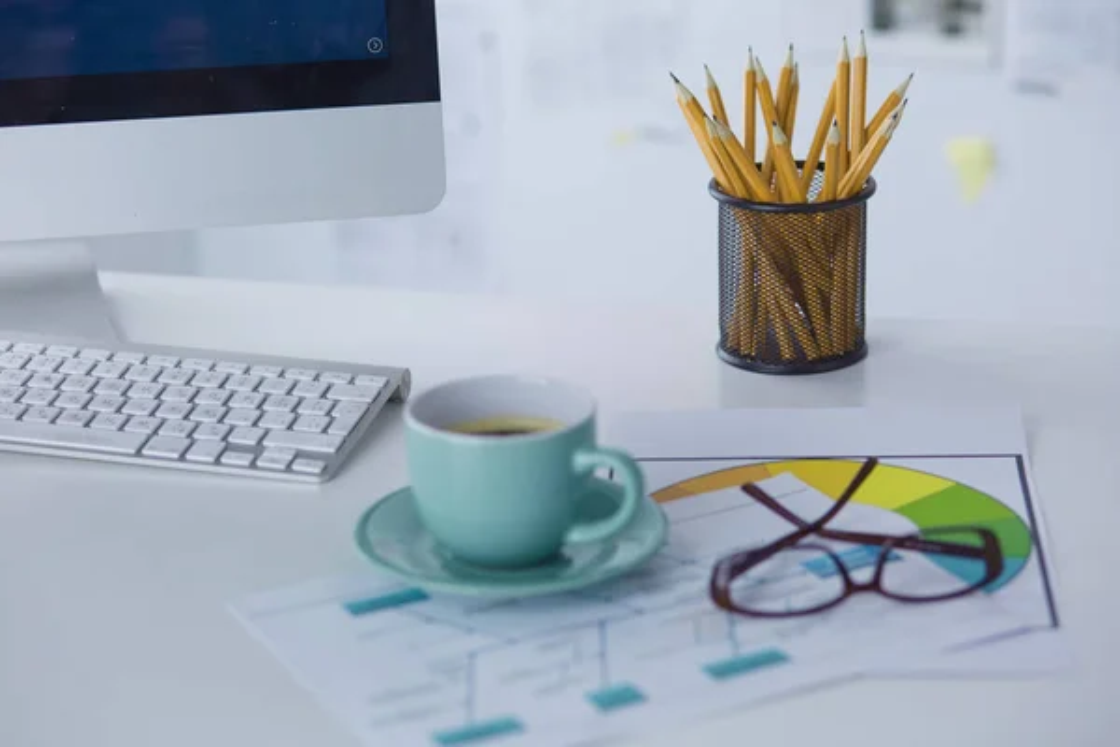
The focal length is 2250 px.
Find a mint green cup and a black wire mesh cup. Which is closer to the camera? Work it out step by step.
Mint green cup: pixel (512, 469), depth ~ 98.5 cm
Black wire mesh cup: pixel (792, 282), depth ~ 126.1 cm
Comparison: 98.5 < 126.1
Closer to the camera: mint green cup
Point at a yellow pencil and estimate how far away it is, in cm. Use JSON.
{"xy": [779, 109], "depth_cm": 129.9}
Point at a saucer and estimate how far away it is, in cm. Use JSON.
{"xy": [456, 576], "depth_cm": 100.6}
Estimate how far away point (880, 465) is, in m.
1.124
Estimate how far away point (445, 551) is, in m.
1.031
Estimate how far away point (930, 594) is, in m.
0.998
